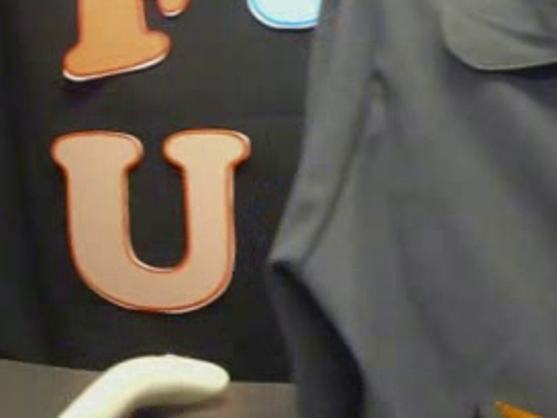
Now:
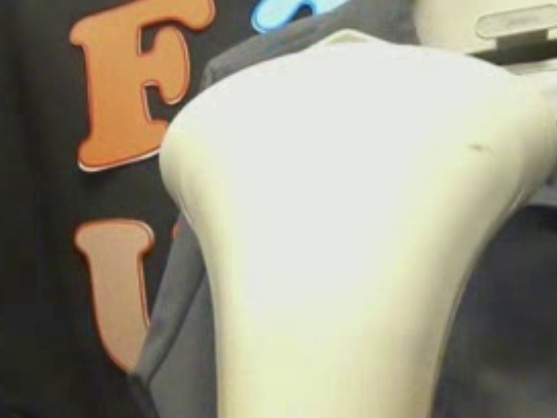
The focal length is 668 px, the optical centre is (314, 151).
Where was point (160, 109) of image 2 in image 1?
[157, 20]
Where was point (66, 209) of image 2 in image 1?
[42, 119]
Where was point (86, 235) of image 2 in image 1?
[65, 147]
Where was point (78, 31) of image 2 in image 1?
out of view
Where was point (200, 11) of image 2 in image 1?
out of view
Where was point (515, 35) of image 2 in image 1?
out of view
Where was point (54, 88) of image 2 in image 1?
out of view
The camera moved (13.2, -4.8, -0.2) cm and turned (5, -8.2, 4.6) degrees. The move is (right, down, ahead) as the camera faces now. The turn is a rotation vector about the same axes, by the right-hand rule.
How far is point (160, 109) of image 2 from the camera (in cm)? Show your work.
In image 1: (157, 20)
Lens distortion: too large to triangulate
Depth ≈ 106.9 cm
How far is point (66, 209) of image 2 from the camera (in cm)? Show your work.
In image 1: (42, 119)
Lens distortion: too large to triangulate
Depth ≈ 110.3 cm
